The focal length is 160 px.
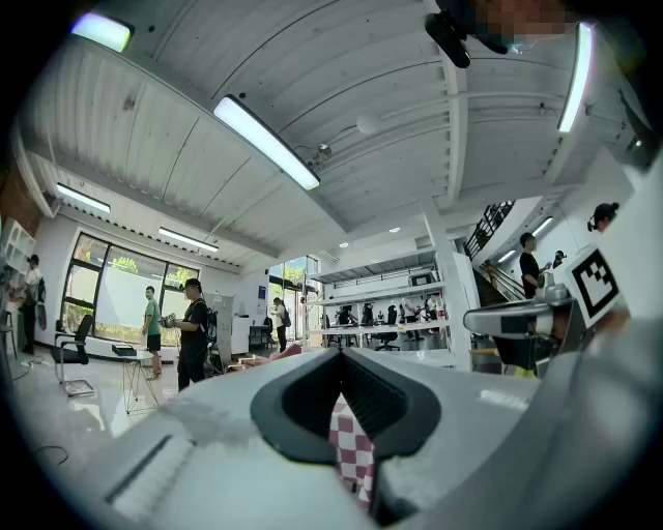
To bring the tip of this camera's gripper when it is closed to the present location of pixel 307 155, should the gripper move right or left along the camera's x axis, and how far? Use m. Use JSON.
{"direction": "left", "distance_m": 0.316}

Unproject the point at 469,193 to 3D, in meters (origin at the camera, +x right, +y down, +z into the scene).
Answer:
(2.041, -1.145, 1.808)

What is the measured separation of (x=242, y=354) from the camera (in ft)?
11.667

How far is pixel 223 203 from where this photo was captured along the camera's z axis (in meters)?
1.947

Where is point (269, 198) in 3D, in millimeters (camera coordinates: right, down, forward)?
(-938, -997, 2023)

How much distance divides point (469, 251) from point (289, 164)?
7885 mm

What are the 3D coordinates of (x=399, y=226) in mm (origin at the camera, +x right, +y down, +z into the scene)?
(1074, -707, 2482)

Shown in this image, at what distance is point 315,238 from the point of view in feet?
10.158

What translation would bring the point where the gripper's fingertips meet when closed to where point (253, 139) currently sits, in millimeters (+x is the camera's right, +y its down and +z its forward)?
(-652, -1064, 822)

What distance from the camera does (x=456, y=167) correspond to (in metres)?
1.341

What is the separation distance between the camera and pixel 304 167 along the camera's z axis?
4.142 ft

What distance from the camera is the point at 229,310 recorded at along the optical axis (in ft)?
11.835

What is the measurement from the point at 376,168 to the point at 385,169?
0.398 ft

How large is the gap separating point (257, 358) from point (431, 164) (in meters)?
5.049

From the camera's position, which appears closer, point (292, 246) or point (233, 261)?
point (292, 246)

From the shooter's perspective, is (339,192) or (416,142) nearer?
(416,142)

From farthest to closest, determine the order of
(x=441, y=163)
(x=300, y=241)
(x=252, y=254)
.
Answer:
(x=252, y=254) > (x=300, y=241) > (x=441, y=163)

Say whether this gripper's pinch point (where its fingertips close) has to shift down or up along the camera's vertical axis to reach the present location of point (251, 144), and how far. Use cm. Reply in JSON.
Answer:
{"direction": "up", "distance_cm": 114.9}

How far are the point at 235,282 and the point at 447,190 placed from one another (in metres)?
5.470

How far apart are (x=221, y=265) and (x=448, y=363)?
5.264m

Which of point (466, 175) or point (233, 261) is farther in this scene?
point (233, 261)

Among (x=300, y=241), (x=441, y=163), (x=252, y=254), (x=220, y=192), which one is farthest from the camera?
(x=252, y=254)

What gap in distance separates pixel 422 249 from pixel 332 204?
1.426 metres

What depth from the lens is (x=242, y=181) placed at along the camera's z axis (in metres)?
1.663

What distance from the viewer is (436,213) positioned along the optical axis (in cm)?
199.7

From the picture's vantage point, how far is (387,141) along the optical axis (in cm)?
131.0

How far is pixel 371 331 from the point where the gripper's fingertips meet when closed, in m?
1.738
